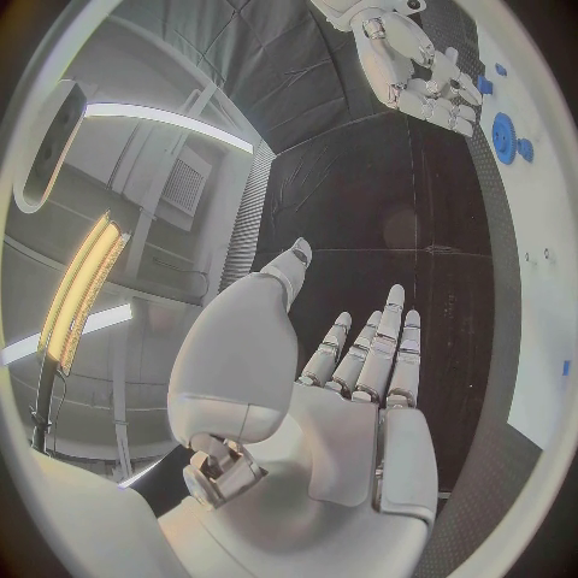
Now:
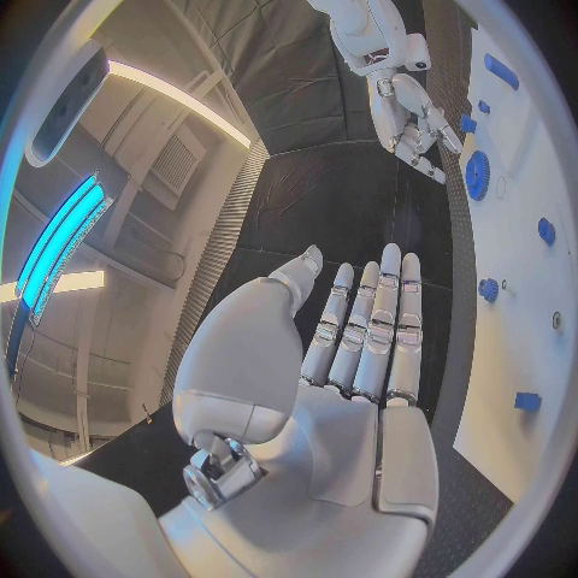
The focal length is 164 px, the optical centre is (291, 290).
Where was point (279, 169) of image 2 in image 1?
[288, 166]
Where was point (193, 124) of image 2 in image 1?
[194, 144]
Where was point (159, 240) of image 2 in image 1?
[179, 262]
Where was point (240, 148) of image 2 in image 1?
[244, 155]
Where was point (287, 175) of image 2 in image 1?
[296, 170]
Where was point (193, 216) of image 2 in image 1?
[209, 232]
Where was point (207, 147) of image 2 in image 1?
[212, 162]
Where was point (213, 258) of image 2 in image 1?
[235, 268]
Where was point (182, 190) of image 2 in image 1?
[195, 210]
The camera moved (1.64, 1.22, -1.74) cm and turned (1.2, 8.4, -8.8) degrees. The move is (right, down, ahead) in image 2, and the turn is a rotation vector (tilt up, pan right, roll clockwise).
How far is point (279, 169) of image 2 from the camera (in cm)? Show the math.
In image 1: (288, 166)
Lens distortion: too large to triangulate
Depth: about 106.2 cm
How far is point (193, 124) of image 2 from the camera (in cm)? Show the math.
In image 1: (194, 144)
Lens distortion: too large to triangulate
Depth: about 142.9 cm
